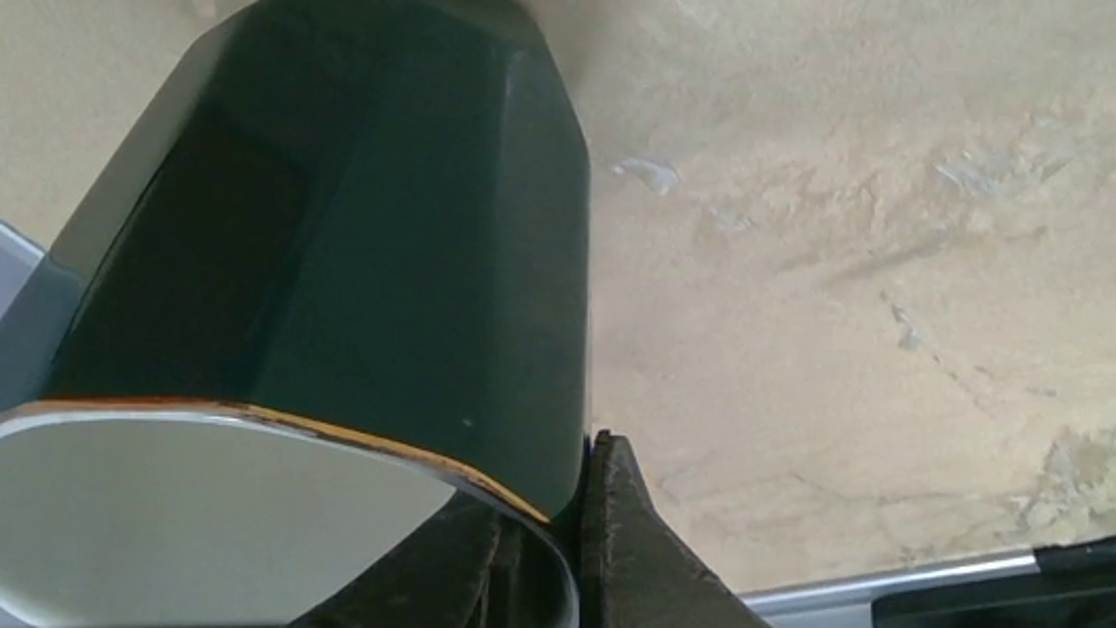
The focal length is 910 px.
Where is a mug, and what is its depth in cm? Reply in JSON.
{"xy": [280, 362], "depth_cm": 9.9}
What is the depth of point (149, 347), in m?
0.10
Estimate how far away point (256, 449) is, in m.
0.15
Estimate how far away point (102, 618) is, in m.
0.14
